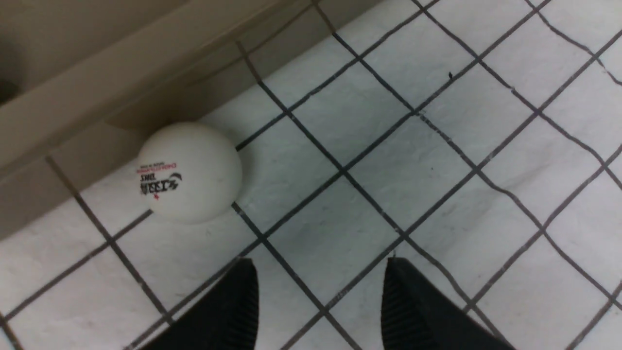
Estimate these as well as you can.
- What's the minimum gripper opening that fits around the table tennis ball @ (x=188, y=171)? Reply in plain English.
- Around 3.8 centimetres across.
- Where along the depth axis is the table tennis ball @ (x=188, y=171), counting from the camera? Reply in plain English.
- Roughly 15.6 centimetres.
